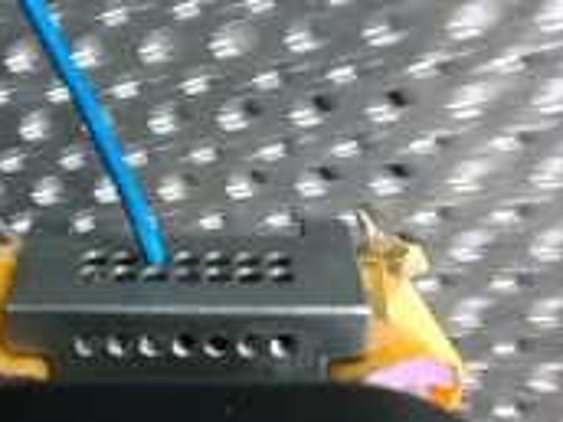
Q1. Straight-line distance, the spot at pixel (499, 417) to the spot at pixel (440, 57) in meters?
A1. ~0.106 metres

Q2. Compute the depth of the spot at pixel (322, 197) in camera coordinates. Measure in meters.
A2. ~0.272 metres

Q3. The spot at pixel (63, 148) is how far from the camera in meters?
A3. ~0.281 metres

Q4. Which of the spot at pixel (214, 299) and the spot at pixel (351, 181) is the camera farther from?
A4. The spot at pixel (351, 181)

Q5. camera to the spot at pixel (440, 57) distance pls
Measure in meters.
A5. ~0.251 metres

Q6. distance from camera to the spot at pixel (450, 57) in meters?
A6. ~0.251 metres

